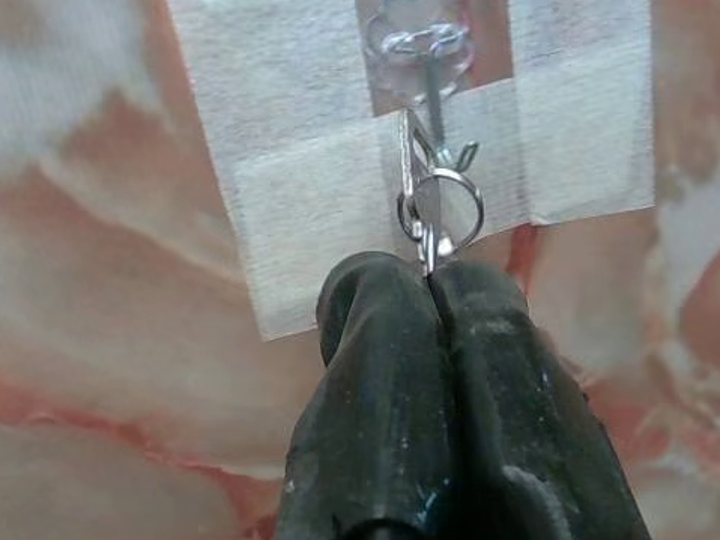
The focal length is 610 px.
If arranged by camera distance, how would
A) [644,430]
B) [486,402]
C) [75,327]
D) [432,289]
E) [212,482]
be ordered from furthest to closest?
1. [644,430]
2. [212,482]
3. [75,327]
4. [432,289]
5. [486,402]

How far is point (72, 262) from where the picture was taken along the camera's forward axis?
11.9 centimetres

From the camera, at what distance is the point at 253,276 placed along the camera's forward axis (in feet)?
0.419

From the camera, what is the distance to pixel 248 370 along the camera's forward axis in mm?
136

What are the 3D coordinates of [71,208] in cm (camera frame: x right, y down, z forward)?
(-5.4, -1.2, 11.6)

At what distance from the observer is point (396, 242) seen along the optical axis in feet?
0.436

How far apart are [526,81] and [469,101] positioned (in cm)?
1.3

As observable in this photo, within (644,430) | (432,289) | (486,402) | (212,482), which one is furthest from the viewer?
(644,430)

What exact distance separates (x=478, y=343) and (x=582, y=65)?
83mm

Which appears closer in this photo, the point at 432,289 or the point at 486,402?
the point at 486,402

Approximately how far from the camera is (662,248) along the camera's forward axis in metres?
0.149

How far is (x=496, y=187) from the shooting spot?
131 mm

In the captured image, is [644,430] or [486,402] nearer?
[486,402]

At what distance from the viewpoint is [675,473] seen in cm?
18.2

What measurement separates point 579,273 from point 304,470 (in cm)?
10.5

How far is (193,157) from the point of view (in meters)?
0.116

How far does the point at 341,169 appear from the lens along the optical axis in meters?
0.122

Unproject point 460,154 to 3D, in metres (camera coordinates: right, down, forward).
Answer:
(0.021, -0.024, 0.127)

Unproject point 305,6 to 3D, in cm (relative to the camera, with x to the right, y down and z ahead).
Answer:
(-1.0, -4.8, 11.0)

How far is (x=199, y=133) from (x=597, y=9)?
8.4 cm

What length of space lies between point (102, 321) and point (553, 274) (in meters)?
0.101

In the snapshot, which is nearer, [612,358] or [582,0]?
[582,0]
